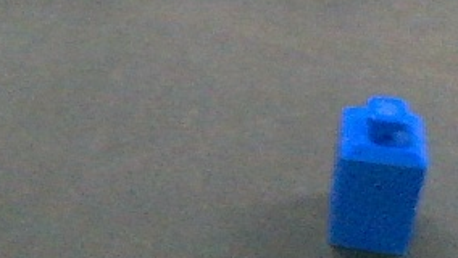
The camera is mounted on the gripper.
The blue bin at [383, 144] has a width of 46 mm.
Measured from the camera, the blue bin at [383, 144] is 350 mm away.
